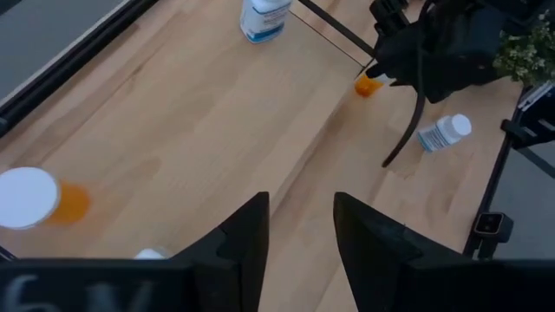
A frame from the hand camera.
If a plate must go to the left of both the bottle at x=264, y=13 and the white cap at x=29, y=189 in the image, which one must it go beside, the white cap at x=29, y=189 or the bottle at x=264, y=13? the white cap
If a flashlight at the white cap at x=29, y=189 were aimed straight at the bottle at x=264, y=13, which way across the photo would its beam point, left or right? right
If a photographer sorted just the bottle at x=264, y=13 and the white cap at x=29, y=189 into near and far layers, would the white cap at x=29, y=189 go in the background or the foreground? the foreground
